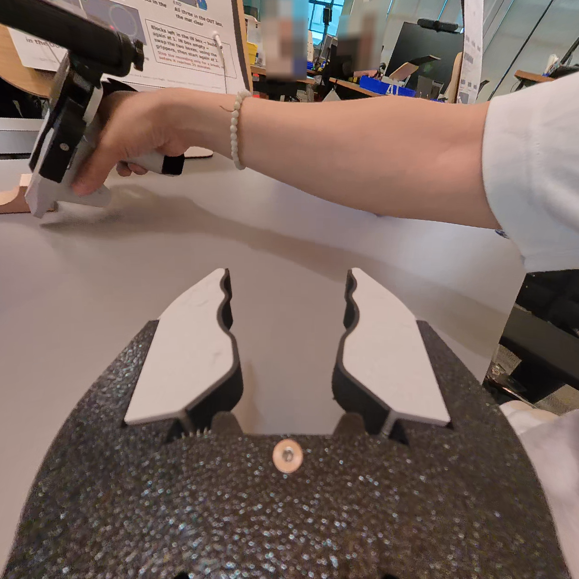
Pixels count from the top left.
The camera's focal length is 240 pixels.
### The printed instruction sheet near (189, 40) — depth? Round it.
36cm.

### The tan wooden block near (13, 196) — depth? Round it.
25cm.

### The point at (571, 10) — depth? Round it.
411cm.

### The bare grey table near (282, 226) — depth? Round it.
36cm.

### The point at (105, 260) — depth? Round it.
24cm.

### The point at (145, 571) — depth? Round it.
4cm.

